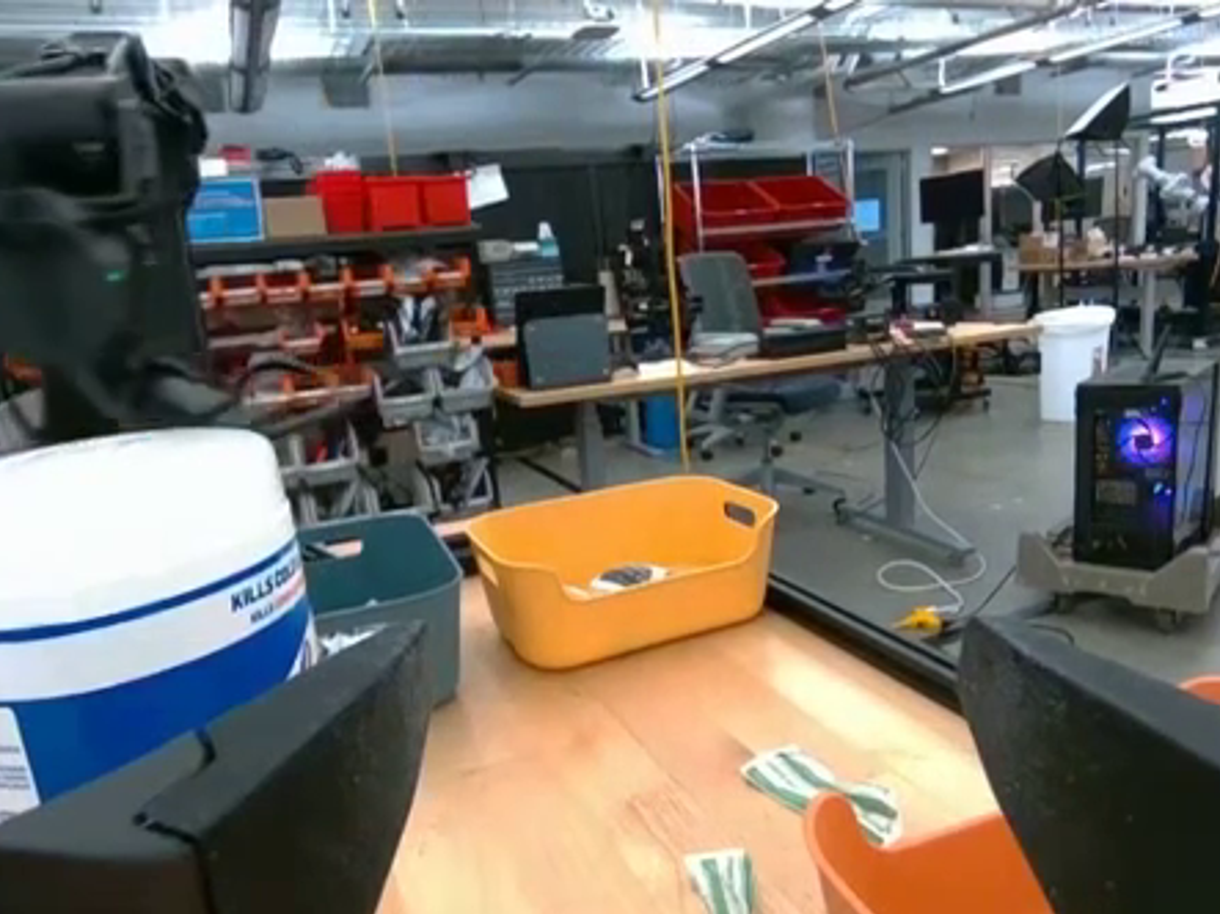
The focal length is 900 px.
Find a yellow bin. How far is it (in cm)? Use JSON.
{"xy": [687, 524], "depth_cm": 70.6}
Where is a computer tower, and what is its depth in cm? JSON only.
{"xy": [1144, 417], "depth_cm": 224.8}
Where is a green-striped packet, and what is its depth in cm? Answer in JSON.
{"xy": [783, 772], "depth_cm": 44.0}
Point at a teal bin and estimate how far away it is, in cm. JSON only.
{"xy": [386, 579], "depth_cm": 67.9}
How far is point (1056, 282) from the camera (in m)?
4.86
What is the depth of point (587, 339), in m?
2.44
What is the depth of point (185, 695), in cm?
22.9
